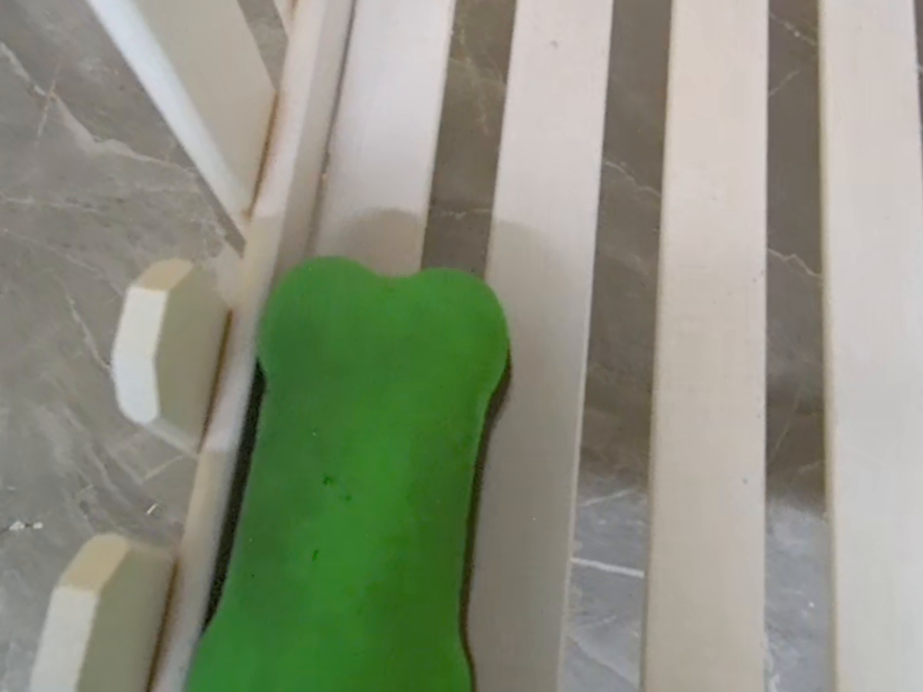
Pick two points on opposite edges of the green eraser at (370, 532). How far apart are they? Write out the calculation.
True size ≈ 3.3 cm
Opposite edges: (238, 516), (467, 545)
Size in pixels = sqrt((467 - 238)^2 + (545 - 516)^2) = 231 px
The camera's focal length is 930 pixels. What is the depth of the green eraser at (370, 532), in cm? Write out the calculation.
Distance = focal length * true size / size in pixels = 930 * 3.3 / 231 = 13.3 cm
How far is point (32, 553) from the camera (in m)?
0.273
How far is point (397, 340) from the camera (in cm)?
14.4
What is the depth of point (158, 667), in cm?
12.8
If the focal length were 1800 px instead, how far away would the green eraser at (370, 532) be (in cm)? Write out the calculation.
Distance = focal length * true size / size in pixels = 1800 * 3.3 / 231 = 25.7 cm
